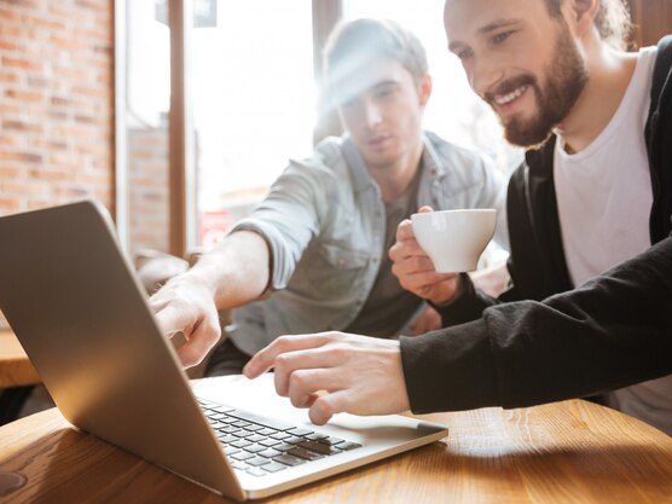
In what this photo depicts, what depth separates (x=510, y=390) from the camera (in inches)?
25.2

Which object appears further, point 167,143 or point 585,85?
point 167,143

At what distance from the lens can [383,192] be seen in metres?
2.01

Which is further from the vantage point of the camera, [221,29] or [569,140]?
[221,29]

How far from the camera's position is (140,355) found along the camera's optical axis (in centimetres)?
49

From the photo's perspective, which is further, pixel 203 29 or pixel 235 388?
pixel 203 29

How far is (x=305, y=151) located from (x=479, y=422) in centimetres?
231

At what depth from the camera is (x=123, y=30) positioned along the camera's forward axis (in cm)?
373

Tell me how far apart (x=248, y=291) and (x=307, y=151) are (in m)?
1.66

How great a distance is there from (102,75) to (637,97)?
3122mm

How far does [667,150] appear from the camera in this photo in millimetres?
1040

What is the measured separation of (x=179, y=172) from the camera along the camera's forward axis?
345 centimetres

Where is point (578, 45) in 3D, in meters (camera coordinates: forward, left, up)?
(1.30, -0.49, 0.42)

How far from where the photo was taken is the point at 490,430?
0.74 meters

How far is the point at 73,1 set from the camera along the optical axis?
3488 mm

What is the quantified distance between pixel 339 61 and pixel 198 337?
1.42 m

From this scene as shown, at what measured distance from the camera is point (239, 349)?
79.0 inches

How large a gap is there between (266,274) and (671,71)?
34.5 inches

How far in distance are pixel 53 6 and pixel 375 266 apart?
8.51 feet

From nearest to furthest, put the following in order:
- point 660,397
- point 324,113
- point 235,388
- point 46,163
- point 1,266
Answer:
point 1,266 → point 235,388 → point 660,397 → point 324,113 → point 46,163

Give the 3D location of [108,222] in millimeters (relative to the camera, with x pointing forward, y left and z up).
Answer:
(438, 157, 20)

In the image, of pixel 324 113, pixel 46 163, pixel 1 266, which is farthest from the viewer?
pixel 46 163

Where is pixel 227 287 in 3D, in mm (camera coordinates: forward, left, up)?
(1272, 216, -70)
